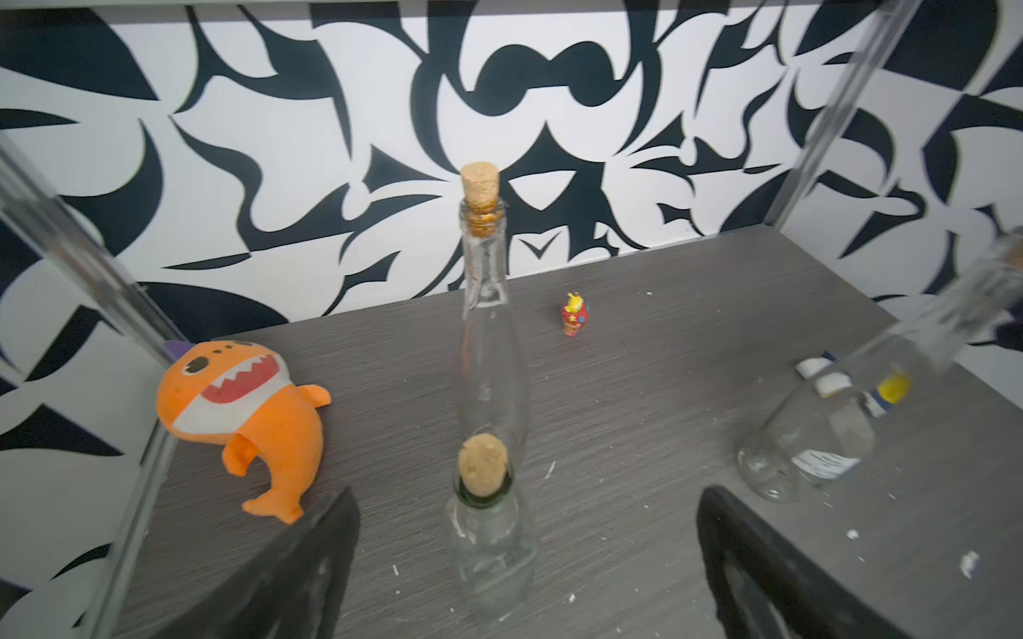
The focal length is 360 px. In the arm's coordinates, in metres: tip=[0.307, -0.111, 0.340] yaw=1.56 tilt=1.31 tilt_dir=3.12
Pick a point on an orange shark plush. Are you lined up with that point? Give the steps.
Orange shark plush: pixel (238, 408)
Where the gripper would land, going straight down: below the image
Error right in the image ≈ -0.300 m
Error up in the image ≈ 0.183 m
Image right, in the arm's axes = (cos(yaw), sin(yaw)) = (cos(1.56), sin(1.56)) = (0.011, 1.000)
Image up, in the arm's axes = (-sin(yaw), cos(yaw)) = (-1.000, 0.011)
Move = error right × image right + error up × image up = -0.300 × (0.011, 1.000) + 0.183 × (-1.000, 0.011) = (-0.186, -0.298) m
Goal = tip + move = (0.307, -0.111) + (-0.186, -0.298) = (0.121, -0.409) m
Length of the move = √((-0.186)² + (-0.298)²) = 0.351 m
Lined up (within 0.02 m)? 0.351 ≥ 0.02, so no
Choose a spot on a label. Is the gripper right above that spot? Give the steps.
Label: pixel (827, 465)
Where the gripper would land, going straight down: below the image
Error right in the image ≈ 0.295 m
Error up in the image ≈ 0.119 m
Image right, in the arm's axes = (cos(yaw), sin(yaw)) = (cos(1.56), sin(1.56)) = (0.011, 1.000)
Image up, in the arm's axes = (-sin(yaw), cos(yaw)) = (-1.000, 0.011)
Move = error right × image right + error up × image up = 0.295 × (0.011, 1.000) + 0.119 × (-1.000, 0.011) = (-0.116, 0.296) m
Goal = tip + move = (0.307, -0.111) + (-0.116, 0.296) = (0.191, 0.185) m
Length of the move = √((-0.116)² + 0.296²) = 0.318 m
Lined up (within 0.02 m)? 0.318 ≥ 0.02, so no
